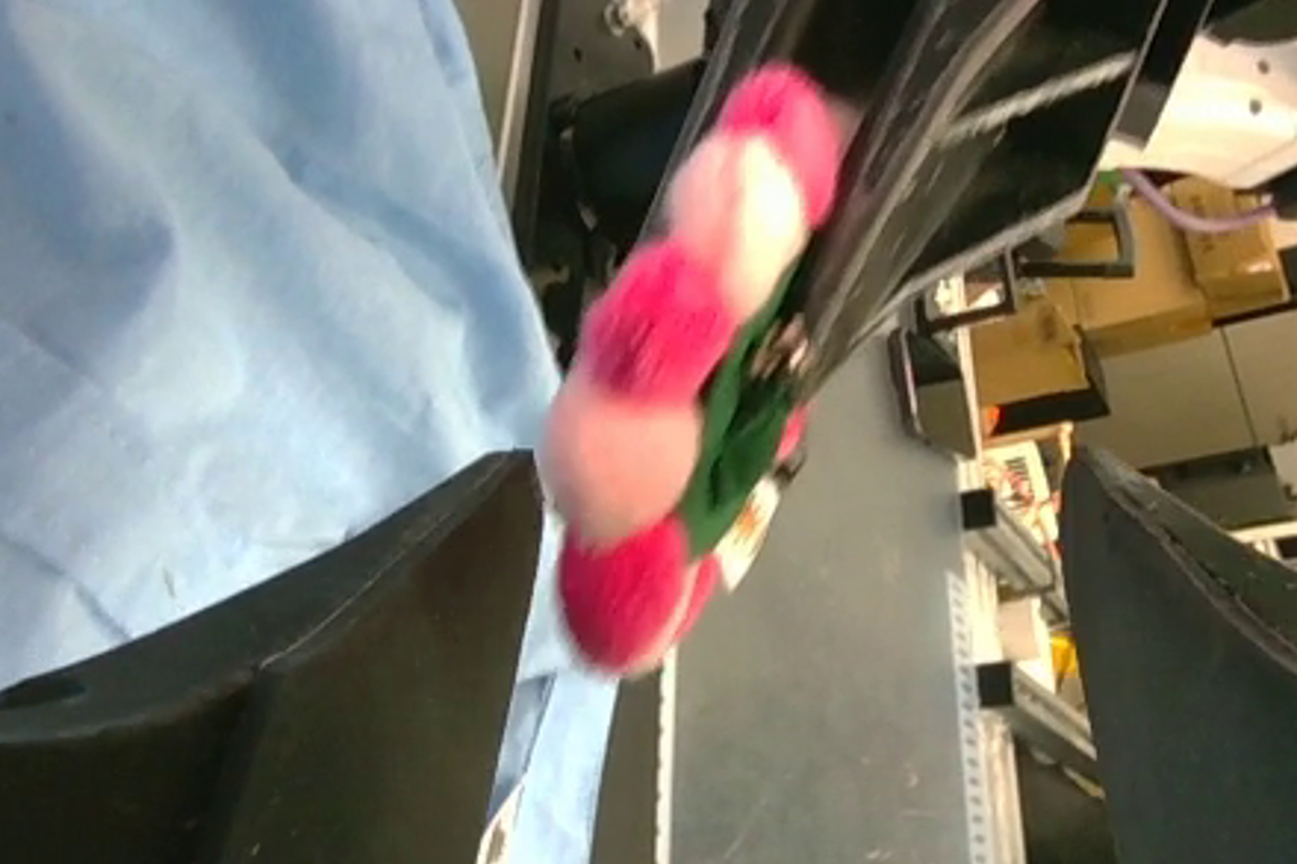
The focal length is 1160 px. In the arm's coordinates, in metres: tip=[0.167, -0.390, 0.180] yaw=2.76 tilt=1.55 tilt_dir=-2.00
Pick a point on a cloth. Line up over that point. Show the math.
Cloth: pixel (175, 302)
Where the gripper would land: (33, 672)
Offset right in the picture ≈ -0.016 m, after correcting for the viewing angle (in raw pixels, the point is right of the landing spot)
Offset up in the picture ≈ 0.065 m
Picture right, in the arm's axes = (cos(yaw), sin(yaw)) = (cos(2.76), sin(2.76)) = (-0.928, 0.372)
Picture up, in the arm's axes = (-sin(yaw), cos(yaw)) = (-0.372, -0.928)
Move = offset right · picture right + offset up · picture up = -0.016 · (-0.928, 0.372) + 0.065 · (-0.372, -0.928) = (-0.009, -0.066) m
Goal = tip + move = (0.167, -0.390) + (-0.009, -0.066) = (0.158, -0.456) m
Distance to move = √((-0.009)² + (-0.066)²) = 0.067 m
Lined up to begin with (within 0.02 m)? 0.067 ≥ 0.02, so no
